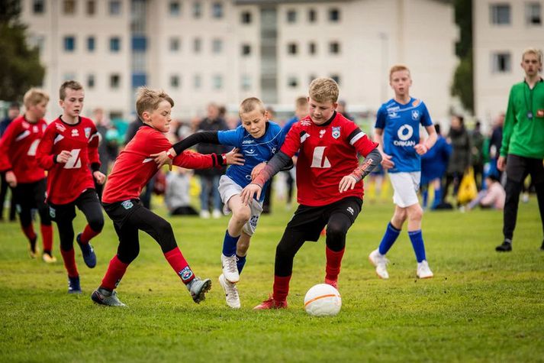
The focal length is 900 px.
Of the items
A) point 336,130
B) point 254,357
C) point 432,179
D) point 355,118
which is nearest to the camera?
point 254,357

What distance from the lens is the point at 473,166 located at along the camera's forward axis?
3019 cm

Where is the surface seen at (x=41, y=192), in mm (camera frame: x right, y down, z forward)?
(-3552, 165, 13852)

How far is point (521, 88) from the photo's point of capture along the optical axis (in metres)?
12.1

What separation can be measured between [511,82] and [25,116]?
56.5m

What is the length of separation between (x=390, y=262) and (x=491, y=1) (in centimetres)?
5682

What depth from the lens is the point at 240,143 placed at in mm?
8664

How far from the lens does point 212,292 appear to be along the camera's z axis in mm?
10125

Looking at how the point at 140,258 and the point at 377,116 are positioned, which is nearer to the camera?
the point at 377,116

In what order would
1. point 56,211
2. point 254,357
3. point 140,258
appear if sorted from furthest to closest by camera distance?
1. point 140,258
2. point 56,211
3. point 254,357

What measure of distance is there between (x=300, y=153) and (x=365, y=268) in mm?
3821

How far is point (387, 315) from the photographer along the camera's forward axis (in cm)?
779

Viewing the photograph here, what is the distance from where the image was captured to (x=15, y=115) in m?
20.7

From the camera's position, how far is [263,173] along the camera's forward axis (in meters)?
8.22

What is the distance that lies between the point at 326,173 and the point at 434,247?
623cm

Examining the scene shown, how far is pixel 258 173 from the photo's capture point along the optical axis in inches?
332

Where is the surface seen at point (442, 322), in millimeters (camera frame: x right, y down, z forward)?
(1386, 1150, 7320)

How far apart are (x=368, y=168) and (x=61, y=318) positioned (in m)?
3.11

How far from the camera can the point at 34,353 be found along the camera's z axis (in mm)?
6570

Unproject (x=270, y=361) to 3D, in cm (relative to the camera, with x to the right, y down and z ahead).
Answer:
(-1, 121, 604)

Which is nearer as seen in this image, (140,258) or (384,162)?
(384,162)

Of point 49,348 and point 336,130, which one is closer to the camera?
point 49,348

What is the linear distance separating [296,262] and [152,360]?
22.0 feet
